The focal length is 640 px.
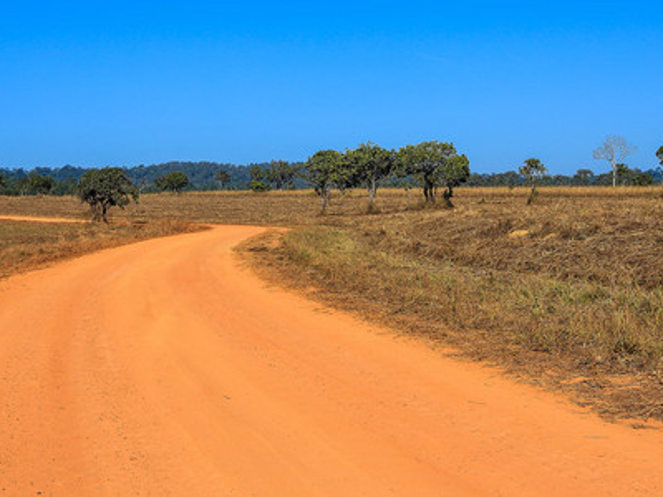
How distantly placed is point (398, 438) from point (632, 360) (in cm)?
329

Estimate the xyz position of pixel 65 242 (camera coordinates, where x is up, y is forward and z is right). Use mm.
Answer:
(230, 24995, -10468)

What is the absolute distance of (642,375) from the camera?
258 inches

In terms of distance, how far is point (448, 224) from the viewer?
2396cm

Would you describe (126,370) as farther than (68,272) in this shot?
No

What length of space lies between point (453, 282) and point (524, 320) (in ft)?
11.4

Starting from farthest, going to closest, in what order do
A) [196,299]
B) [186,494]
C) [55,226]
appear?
[55,226]
[196,299]
[186,494]

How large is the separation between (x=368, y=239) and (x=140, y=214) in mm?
39360

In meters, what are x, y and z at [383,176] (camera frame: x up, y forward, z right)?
(6.00, 53.04, 4.33)

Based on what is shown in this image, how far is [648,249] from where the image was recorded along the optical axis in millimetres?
13554

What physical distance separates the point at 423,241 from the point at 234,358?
13858 mm

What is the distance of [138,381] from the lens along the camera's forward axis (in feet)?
22.3

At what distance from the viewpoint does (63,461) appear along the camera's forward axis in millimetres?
4793

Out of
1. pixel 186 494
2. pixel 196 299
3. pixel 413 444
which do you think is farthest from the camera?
pixel 196 299

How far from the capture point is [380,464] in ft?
15.4

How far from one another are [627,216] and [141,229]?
23796 millimetres

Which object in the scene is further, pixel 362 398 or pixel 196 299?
pixel 196 299

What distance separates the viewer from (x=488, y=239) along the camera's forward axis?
61.9 feet

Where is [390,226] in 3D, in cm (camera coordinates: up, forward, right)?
(105, 2998, 276)

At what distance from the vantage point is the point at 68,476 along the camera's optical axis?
456 cm

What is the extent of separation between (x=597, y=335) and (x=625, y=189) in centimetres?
7250

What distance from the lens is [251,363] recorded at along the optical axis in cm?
753

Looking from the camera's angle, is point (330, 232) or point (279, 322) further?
point (330, 232)
